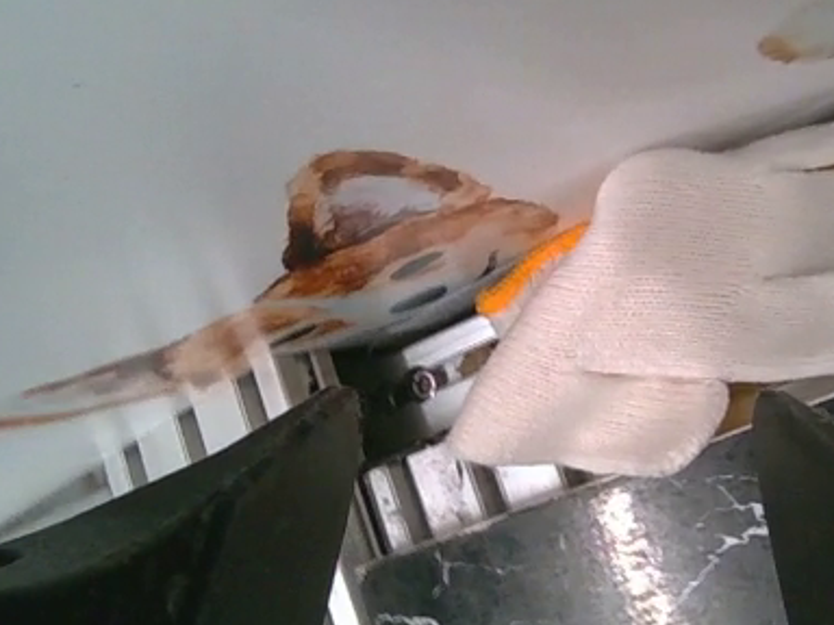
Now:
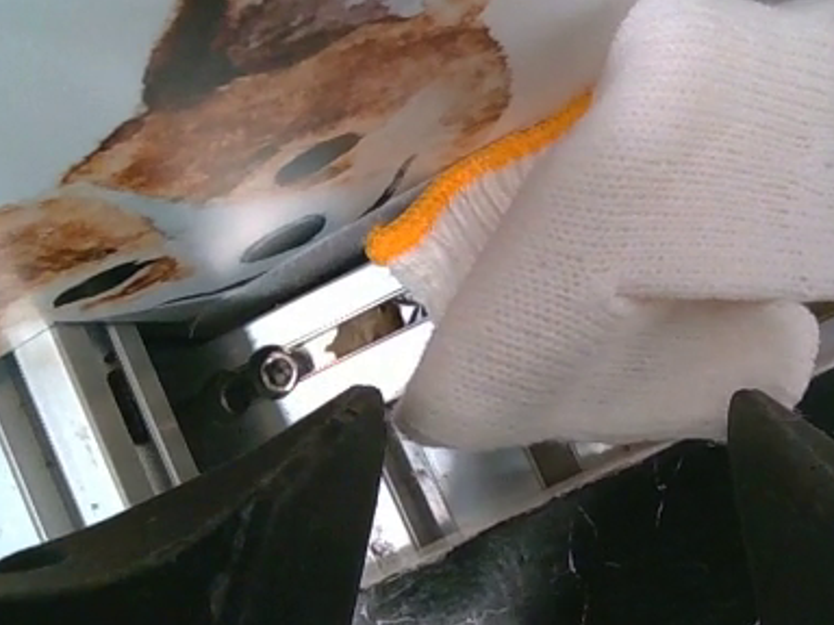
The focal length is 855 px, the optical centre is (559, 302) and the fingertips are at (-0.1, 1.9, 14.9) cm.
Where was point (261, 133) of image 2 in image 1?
[367, 265]
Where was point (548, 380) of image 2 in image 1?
[536, 425]
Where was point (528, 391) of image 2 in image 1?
[522, 431]
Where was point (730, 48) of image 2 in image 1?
[679, 199]
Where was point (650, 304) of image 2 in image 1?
[610, 379]
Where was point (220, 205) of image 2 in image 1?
[358, 293]
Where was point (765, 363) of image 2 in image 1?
[681, 428]
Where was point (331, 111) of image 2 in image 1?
[411, 248]
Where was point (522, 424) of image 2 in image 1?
[518, 452]
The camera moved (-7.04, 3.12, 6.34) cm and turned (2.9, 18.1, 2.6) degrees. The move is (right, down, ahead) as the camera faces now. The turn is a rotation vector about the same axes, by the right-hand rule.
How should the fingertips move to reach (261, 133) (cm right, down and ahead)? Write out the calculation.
In image 1: (367, 265)
Lens distortion: small
Without the rotation = (367, 265) rotated by (-2.9, -18.1, -2.6) degrees = (50, 323)
Parallax in x = 50 − 261 = -211 px
Pixels from centre = 50 − 559 = -509 px
Depth = (focal length × move right − pixels from centre × move ahead) ÷ parallax = (855 × (-7.04) − (-509) × 6.34) ÷ (-211) = (-6019.2 − (-3227.06)) ÷ (-211) = -2792.14 ÷ (-211) = 13.2 cm
Right of the camera = (x − centre x) × depth ÷ focal length = (261 − 559) × 13.2 ÷ 855 = -4.6 cm
Down from the camera = (y − centre y) × depth ÷ focal length = (133 − 302) × 13.2 ÷ 855 = -2.6 cm
From the fingertips = (right, down, depth) − fingertips = (-4.6, -2.6, 13.2) − (-0.1, 1.9, 14.9) = (-4.5, -4.5, -1.7) cm
If I closed now, would that point be between the fingertips? no
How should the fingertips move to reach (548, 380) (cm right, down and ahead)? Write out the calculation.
In image 1: (536, 425)
Lens distortion: small
Without the rotation = (536, 425) rotated by (-2.9, -18.1, -2.6) degrees = (260, 486)
Parallax in x = 260 − 548 = -288 px
Pixels from centre = 260 − 559 = -299 px
Depth = (focal length × move right − pixels from centre × move ahead) ÷ parallax = (855 × (-7.04) − (-299) × 6.34) ÷ (-288) = (-6019.2 − (-1895.66)) ÷ (-288) = -4123.54 ÷ (-288) = 14.3 cm
Right of the camera = (x − centre x) × depth ÷ focal length = (548 − 559) × 14.3 ÷ 855 = -0.2 cm
Down from the camera = (y − centre y) × depth ÷ focal length = (380 − 302) × 14.3 ÷ 855 = 1.3 cm
From the fingertips = (right, down, depth) − fingertips = (-0.2, 1.3, 14.3) − (-0.1, 1.9, 14.9) = (-0.1, -0.6, -0.6) cm
If I closed now, would that point be between the fingertips? yes
